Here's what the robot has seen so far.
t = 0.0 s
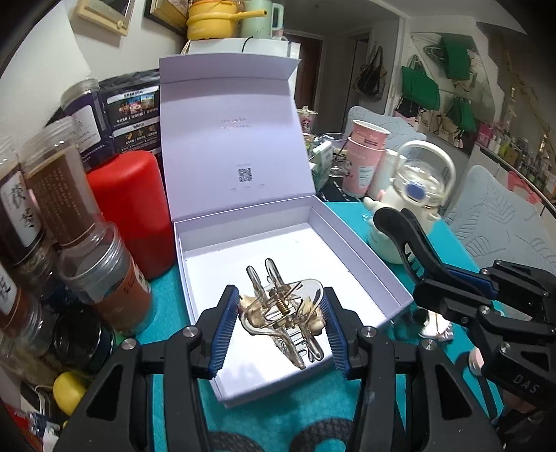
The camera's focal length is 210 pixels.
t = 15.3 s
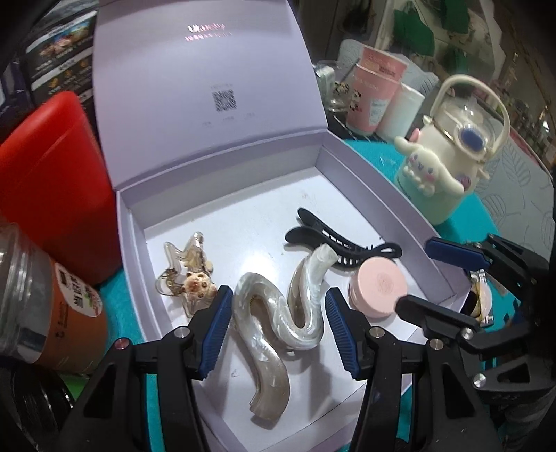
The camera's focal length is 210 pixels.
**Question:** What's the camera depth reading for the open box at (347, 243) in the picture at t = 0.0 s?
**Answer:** It's 28.8 centimetres away.

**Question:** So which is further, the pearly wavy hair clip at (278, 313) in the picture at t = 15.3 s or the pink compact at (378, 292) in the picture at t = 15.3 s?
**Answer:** The pink compact, it's more distant.

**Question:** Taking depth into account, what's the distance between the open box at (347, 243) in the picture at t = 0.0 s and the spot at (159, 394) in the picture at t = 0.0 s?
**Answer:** Close to 29.9 centimetres.

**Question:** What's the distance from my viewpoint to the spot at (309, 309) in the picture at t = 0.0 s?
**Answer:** 10.2 centimetres from the camera.

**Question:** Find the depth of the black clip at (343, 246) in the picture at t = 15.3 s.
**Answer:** 17.3 centimetres or so.

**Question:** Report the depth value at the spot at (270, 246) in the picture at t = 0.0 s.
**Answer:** 31.8 centimetres from the camera.

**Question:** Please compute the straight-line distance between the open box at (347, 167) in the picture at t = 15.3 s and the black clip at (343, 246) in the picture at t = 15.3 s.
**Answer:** I'd say 9.3 centimetres.

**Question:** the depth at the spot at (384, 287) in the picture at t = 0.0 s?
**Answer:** Looks like 23.5 centimetres.

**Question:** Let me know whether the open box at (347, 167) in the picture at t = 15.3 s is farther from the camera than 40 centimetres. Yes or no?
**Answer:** No

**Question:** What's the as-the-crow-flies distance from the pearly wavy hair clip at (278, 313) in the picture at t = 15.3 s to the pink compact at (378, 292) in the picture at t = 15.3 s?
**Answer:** Estimated: 8.3 centimetres.

